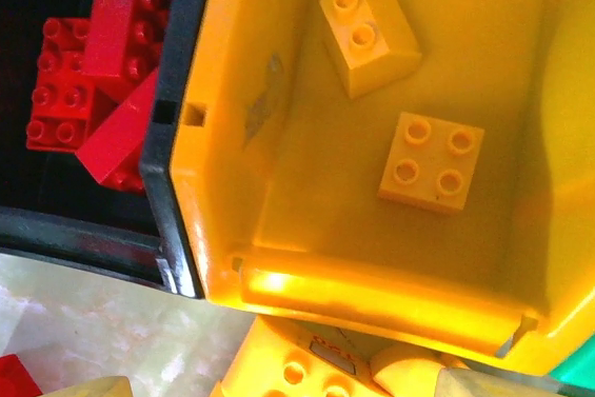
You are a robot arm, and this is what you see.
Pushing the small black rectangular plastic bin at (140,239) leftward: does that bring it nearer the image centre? no
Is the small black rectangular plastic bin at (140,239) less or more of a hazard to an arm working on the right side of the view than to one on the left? less
